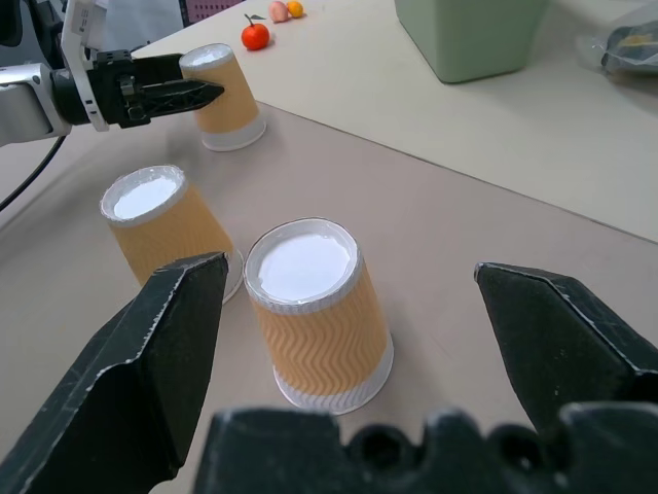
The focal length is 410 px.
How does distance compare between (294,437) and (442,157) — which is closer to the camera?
(294,437)

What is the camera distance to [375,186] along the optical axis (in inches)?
13.76

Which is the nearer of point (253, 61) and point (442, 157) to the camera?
point (442, 157)

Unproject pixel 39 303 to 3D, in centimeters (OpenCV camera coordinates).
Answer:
(-21.7, 4.4, 30.9)

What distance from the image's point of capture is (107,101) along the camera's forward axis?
0.345m

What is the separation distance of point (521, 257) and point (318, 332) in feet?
0.533

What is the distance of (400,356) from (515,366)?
0.149m

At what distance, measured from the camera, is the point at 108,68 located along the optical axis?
337mm

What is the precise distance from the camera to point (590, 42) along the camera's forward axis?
1.486 feet

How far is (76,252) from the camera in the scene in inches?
13.50

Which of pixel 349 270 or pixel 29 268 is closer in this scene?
pixel 349 270

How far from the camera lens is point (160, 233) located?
0.762 feet

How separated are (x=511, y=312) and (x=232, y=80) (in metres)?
0.364

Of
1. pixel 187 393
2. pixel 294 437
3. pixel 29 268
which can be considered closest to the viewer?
pixel 294 437

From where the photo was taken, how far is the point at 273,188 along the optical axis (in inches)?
14.68

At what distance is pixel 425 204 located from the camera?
322 millimetres

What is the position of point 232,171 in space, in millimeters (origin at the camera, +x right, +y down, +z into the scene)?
(-90, -74, 402)

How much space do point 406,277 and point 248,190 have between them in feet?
0.579

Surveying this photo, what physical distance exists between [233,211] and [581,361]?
0.317 m

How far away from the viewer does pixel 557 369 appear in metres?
0.072

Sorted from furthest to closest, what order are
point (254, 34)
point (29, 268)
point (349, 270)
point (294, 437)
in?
1. point (254, 34)
2. point (29, 268)
3. point (349, 270)
4. point (294, 437)

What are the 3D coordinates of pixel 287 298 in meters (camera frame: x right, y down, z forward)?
(-0.015, 0.022, 0.171)

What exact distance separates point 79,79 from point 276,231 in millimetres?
254
